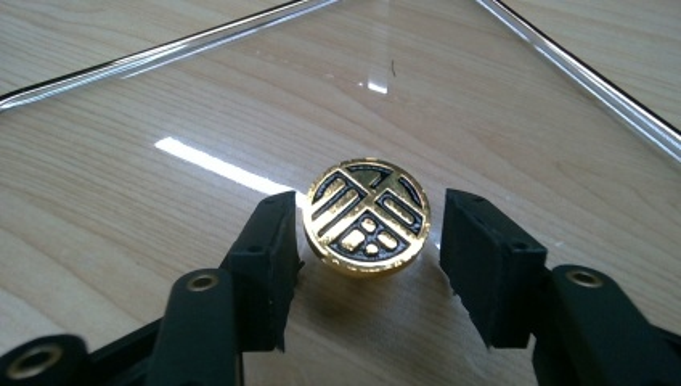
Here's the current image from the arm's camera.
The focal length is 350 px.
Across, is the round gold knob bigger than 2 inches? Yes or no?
No
